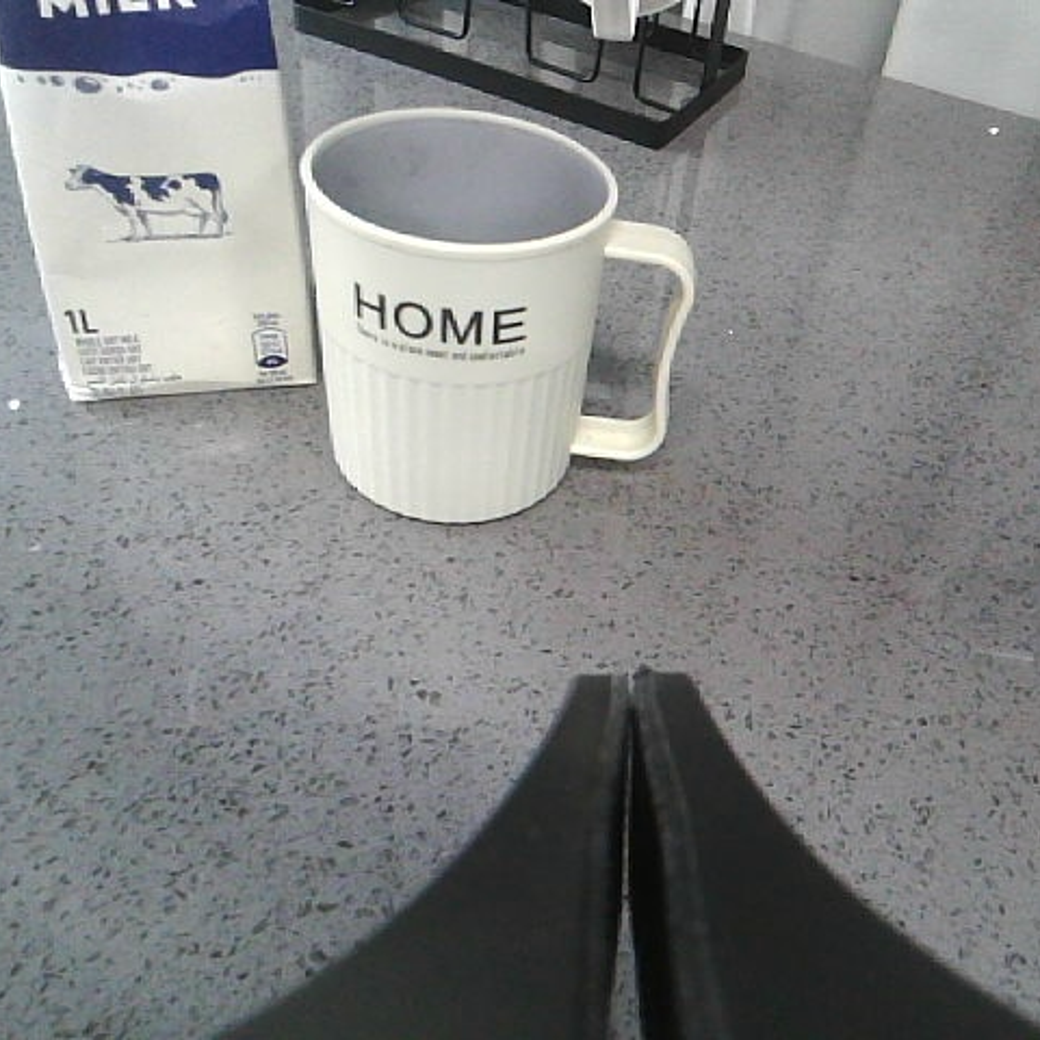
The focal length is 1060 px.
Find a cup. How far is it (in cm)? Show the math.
Pixel: (464, 228)
Edges: (486, 113), (529, 503)
Size in pixels = sqrt((529 - 486)^2 + (503 - 113)^2) = 392 px
Actual size ≈ 11.5 cm
Distance = focal length * actual size / size in pixels = 1060 * 11.5 / 392 = 31.1 cm
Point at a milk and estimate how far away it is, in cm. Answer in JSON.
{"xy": [141, 102], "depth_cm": 28.3}
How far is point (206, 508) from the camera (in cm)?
31.2
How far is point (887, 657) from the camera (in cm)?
30.6
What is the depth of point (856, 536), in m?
0.344
